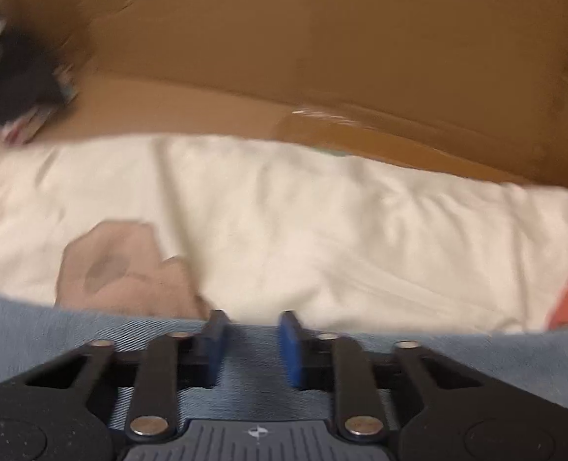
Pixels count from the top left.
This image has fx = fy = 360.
(1) Give the depth of point (534, 192) relative to the camera.
A) 21 cm B) 14 cm
Solution: A
(2) please estimate depth for point (133, 217)
A) 11 cm B) 21 cm
Solution: B
(3) Could you estimate how far point (17, 219) is from the camera?
A) 75 cm B) 141 cm C) 22 cm D) 40 cm
Solution: C
(4) distance from camera to point (51, 207)?
A) 22 cm B) 13 cm C) 8 cm
Solution: A
(5) Which one is more in the foreground, point (476, 168) or point (169, 43)?
A) point (169, 43) B) point (476, 168)
Solution: B
